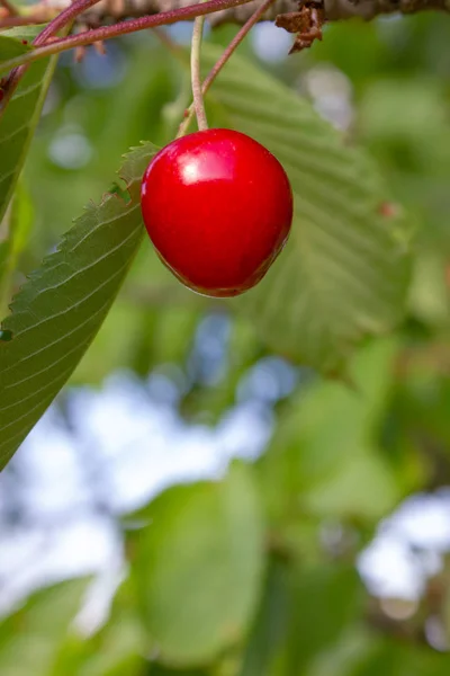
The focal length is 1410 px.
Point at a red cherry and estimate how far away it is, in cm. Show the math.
Pixel: (217, 210)
Edges: (200, 132), (233, 295)
Apparent size = √((233 - 200)² + (295 - 132)²) = 166 px
Actual size ≈ 1.9 cm
Distance from the camera = focal length · actual size / apparent size = 1410 · 1.9 / 166 = 16.1 cm
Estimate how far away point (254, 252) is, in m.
0.161
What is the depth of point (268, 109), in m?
0.240
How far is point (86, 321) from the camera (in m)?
0.178
